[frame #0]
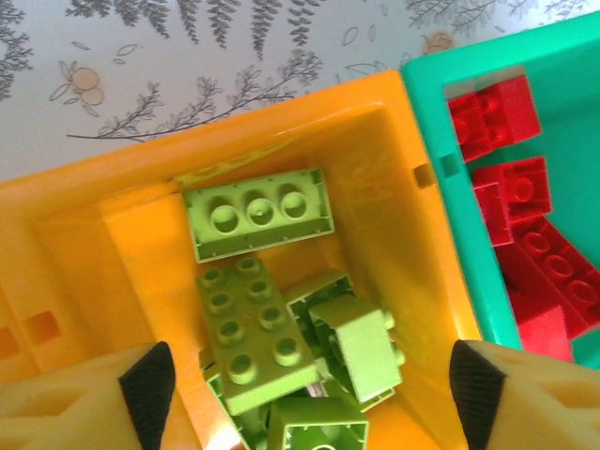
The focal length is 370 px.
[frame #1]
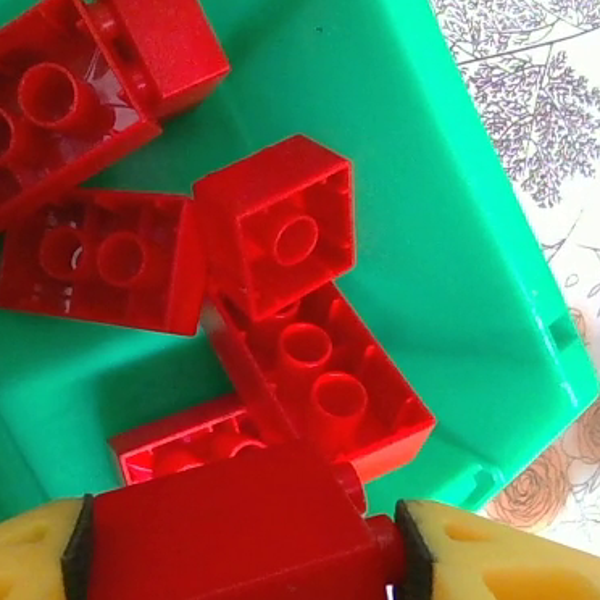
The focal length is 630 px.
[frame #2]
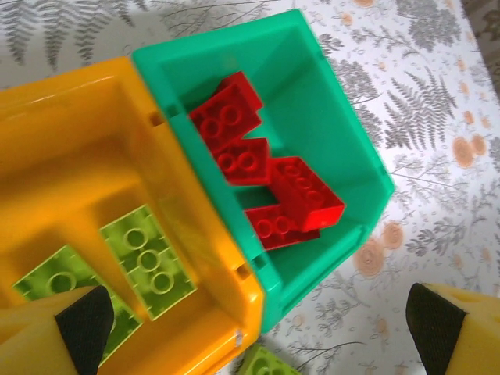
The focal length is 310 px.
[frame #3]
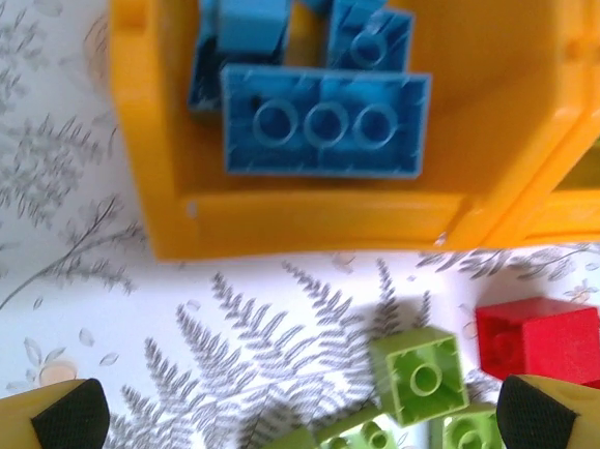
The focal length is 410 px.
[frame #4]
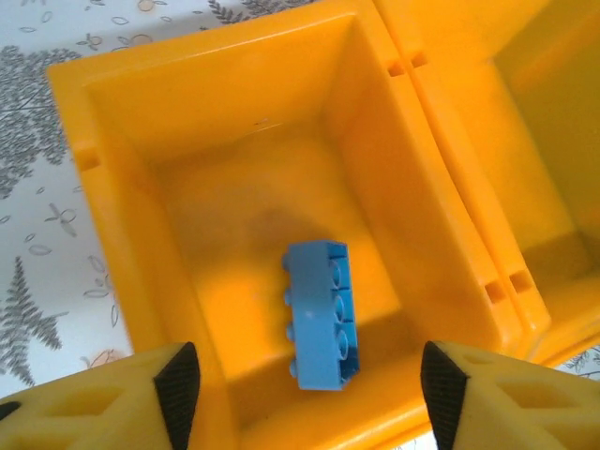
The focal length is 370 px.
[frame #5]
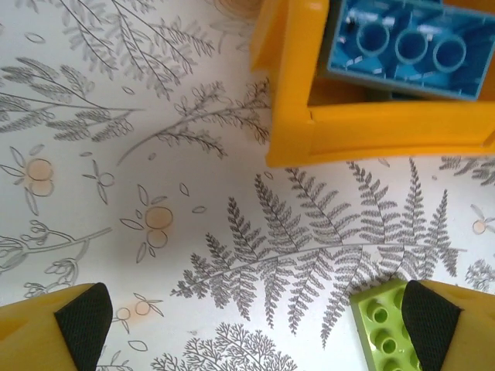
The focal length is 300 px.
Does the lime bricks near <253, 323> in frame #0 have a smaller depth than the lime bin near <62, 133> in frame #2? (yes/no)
Yes
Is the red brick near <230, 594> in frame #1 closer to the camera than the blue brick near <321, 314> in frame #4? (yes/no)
Yes
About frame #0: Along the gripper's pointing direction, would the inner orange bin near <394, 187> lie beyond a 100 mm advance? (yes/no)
No
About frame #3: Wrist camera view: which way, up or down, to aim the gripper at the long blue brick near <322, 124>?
Up
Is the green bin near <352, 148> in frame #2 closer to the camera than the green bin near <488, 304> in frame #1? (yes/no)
No
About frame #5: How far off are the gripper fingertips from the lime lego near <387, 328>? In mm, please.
97 mm
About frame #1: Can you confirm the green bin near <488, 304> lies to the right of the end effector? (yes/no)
Yes
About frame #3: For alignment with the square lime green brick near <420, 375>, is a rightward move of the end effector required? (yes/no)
Yes
